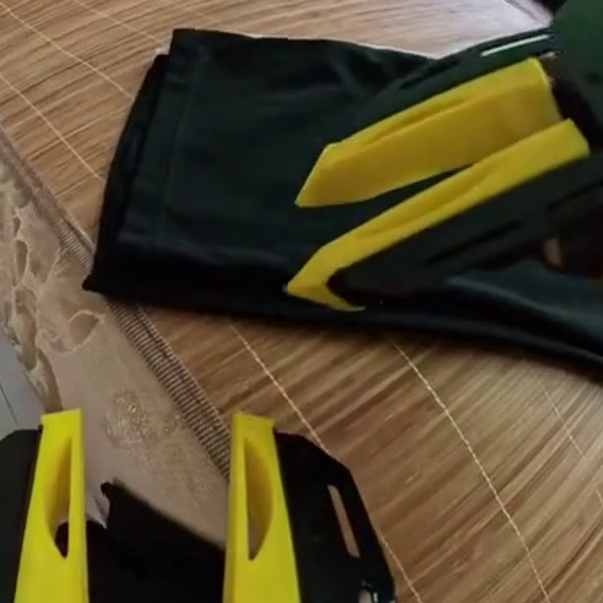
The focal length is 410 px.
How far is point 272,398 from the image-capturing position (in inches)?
11.02

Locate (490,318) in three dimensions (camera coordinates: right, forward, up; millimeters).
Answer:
(154, 328, -6)

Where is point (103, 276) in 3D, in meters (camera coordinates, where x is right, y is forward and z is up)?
(-0.151, 0.297, 0.025)

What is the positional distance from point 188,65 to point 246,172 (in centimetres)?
18.4

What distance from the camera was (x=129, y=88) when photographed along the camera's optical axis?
40.0 centimetres

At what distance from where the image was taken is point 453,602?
237mm

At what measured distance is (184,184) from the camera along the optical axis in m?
0.330

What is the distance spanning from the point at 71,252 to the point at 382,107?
33.0 cm

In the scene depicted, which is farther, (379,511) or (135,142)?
(135,142)

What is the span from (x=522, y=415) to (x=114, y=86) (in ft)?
1.615

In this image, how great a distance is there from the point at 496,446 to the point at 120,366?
29.2 cm

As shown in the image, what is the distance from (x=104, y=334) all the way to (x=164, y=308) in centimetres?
5.2

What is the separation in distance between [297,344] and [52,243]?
22.9cm

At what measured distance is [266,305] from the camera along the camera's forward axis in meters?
0.304

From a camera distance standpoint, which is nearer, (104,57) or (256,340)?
(256,340)

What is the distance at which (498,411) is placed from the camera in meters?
0.301

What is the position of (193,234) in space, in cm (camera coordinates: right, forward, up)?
(-7.9, 30.9, 5.2)

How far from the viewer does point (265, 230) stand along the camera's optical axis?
31.7cm

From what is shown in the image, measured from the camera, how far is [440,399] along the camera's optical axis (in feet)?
0.975

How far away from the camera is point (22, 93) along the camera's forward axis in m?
0.386

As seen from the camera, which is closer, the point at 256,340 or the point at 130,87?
the point at 256,340
